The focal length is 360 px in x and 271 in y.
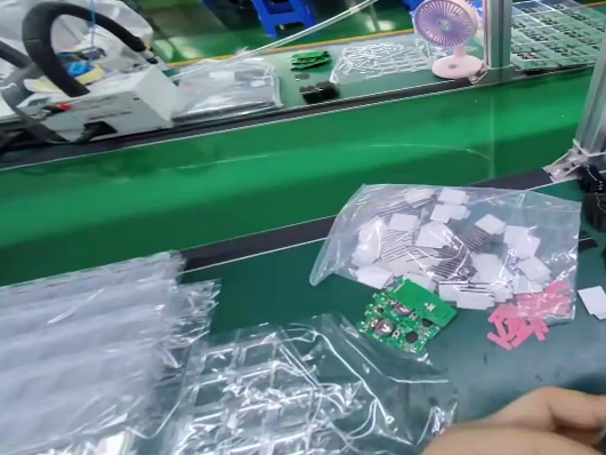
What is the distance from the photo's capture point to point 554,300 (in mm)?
332

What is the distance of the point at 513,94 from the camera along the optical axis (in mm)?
633

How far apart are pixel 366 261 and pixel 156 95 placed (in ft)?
1.949

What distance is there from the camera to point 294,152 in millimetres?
973

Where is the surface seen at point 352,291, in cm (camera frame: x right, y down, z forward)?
(5.3, 9.2, 43.8)

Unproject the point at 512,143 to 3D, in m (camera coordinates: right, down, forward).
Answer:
(0.479, -0.255, 0.775)

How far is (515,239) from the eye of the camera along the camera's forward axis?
0.382 m

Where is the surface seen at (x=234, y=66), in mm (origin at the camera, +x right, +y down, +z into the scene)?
(-155, -448, 835)

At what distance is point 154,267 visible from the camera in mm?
501

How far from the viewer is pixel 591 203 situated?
0.359 m

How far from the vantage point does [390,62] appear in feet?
2.469

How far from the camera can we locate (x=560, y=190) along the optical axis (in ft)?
1.307

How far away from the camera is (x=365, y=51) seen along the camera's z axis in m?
0.827
